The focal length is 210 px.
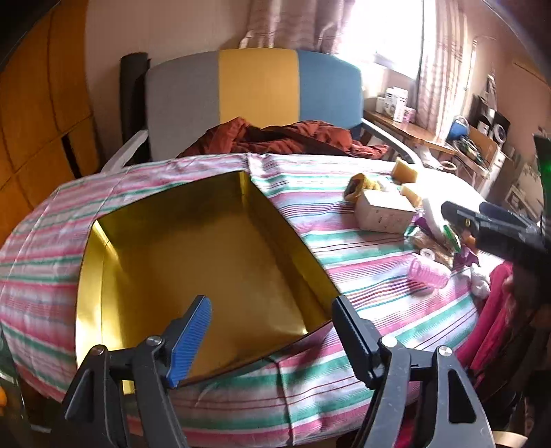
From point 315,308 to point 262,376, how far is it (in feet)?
0.321

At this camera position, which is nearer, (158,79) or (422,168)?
(422,168)

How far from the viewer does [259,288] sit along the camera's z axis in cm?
25.1

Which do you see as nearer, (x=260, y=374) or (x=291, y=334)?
(x=260, y=374)

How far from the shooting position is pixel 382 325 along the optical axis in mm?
211

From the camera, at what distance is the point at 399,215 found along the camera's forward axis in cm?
30.6

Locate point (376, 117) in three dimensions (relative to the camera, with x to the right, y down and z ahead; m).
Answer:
(0.673, -0.777, 1.058)

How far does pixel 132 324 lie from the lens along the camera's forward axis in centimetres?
20.5

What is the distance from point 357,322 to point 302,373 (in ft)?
0.434

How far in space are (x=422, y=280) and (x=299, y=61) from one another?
1073 mm

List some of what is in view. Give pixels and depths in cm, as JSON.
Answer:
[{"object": "gold-lined box", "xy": [207, 268], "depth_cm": 26.8}]

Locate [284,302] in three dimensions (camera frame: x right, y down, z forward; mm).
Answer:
(16, 73, 239)

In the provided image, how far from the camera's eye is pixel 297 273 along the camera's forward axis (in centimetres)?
26.5

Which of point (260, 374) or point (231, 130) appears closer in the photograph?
point (260, 374)

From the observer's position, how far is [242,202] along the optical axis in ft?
1.187

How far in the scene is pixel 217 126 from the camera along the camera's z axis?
0.602 meters

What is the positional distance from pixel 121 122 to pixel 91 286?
110.5 centimetres

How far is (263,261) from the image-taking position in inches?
10.97
